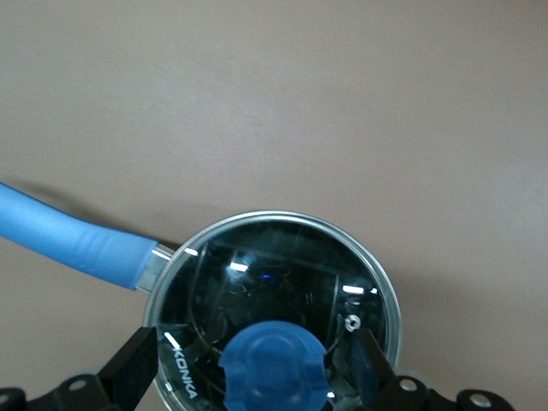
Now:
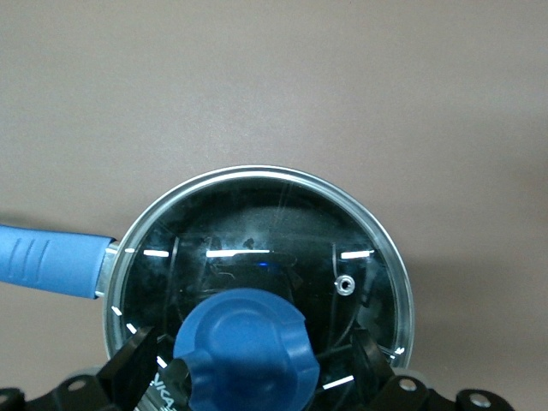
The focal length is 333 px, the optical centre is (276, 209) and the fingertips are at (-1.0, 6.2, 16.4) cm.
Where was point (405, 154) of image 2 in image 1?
[410, 210]
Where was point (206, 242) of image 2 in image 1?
[231, 254]
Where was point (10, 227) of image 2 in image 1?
[76, 217]
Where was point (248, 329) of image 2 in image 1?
[279, 351]
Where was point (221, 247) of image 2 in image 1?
[243, 262]
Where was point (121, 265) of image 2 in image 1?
[169, 271]
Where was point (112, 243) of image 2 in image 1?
[158, 246]
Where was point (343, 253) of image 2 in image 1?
[345, 286]
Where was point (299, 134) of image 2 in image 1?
[326, 173]
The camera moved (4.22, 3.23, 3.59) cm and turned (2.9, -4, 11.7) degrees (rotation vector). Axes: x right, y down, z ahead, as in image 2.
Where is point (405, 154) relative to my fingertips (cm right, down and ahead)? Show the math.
In image 1: (410, 210)
Lens distortion: small
Corrected for the turn = (410, 210) rotated by (-2.9, 4, -11.7) degrees = (437, 197)
Parallax in y = 197 − 154 = 43 px
Pixels from centre = 197 − 209 = -12 px
Depth = (focal length × move down − pixels from centre × move ahead) ÷ parallax = (333 × 3.23 − (-12) × 3.59) ÷ 43 = (1075.59 − (-43.08)) ÷ 43 = 1118.67 ÷ 43 = 26.0 cm
Right of the camera = (x − centre x) × depth ÷ focal length = (405 − 276) × 26.0 ÷ 333 = 10.1 cm
Down from the camera = (y − centre y) × depth ÷ focal length = (154 − 209) × 26.0 ÷ 333 = -4.3 cm
From the fingertips = (right, down, depth) − fingertips = (10.1, -4.3, 26.0) − (-1.0, 6.2, 16.4) = (11.1, -10.5, 9.6) cm
Between the fingers? no
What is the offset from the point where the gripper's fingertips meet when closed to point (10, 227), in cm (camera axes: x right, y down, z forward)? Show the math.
In image 1: (76, 217)
Lens distortion: small
Corrected for the turn = (76, 217) rotated by (-2.9, 4, -11.7) degrees = (112, 270)
Parallax in x = 112 − 10 = 102 px
Pixels from centre = 112 − 276 = -164 px
Depth = (focal length × move right − pixels from centre × move ahead) ÷ parallax = (333 × 4.22 − (-164) × 3.59) ÷ 102 = (1405.26 − (-588.76)) ÷ 102 = 1994.02 ÷ 102 = 19.5 cm
Right of the camera ≈ -15.8 cm
Down from the camera ≈ 1.1 cm
From the fingertips = (right, down, depth) − fingertips = (-15.8, 1.1, 19.5) − (-1.0, 6.2, 16.4) = (-14.8, -5.1, 3.1) cm
Between the fingers? no
